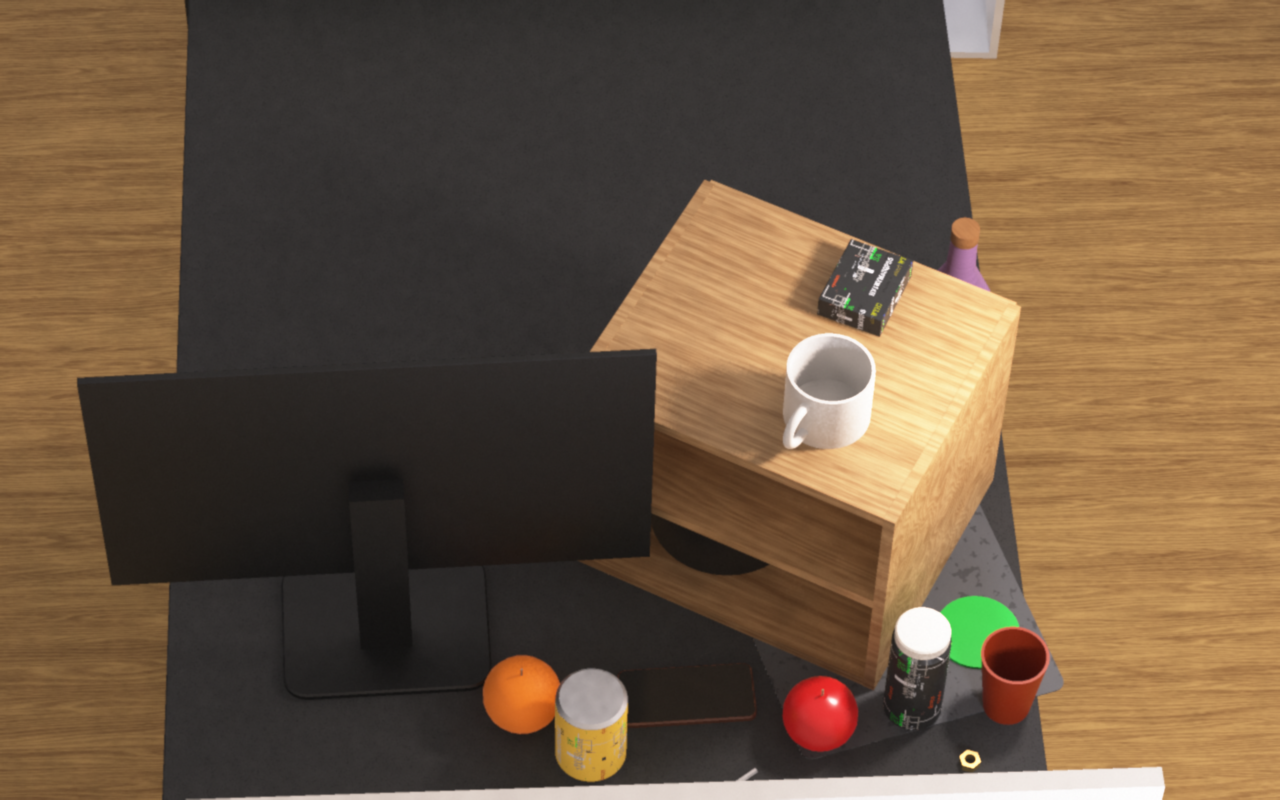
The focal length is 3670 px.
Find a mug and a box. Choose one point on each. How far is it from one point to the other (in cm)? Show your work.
Mug: pixel (827, 392), depth ≈ 373.1 cm
Box: pixel (865, 287), depth ≈ 378.4 cm
Gap across the image ≈ 11.6 cm
Depth gap = 378.4 − 373.1 = 5.3 cm
Distance = √(gap across the image² + depth gap²) = √(11.6² + 5.3²) = 12.8 cm
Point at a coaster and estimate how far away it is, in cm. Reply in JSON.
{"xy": [974, 627], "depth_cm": 392.9}
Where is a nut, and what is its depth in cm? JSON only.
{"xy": [969, 756], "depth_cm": 383.2}
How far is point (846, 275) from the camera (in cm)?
379.3
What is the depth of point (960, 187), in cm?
430.9
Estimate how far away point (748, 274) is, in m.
3.827
